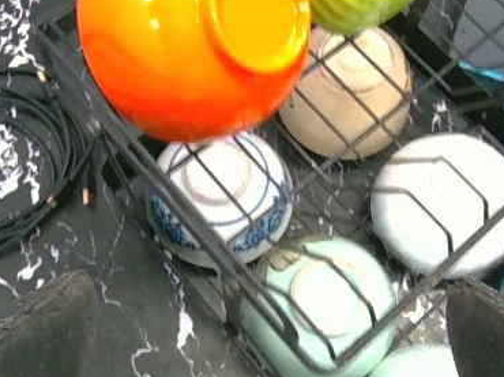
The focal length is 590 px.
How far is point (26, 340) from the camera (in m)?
0.109
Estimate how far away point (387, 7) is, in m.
0.307
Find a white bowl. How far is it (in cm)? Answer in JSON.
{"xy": [446, 202], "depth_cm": 42.2}
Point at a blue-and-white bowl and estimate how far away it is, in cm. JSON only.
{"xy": [221, 199], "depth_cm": 42.0}
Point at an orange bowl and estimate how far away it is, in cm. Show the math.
Position in the image: (191, 15)
Opposite edges: (79, 37), (308, 2)
Size in the image = sqrt((308 - 79)**2 + (37 - 2)**2) = 232 px
Actual size ~ 9.8 cm
Distance from the camera = focal length * actual size / size in the image = 590 * 9.8 / 232 = 24.9 cm
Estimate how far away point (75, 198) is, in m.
0.500
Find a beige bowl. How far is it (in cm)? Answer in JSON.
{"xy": [346, 91], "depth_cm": 44.8}
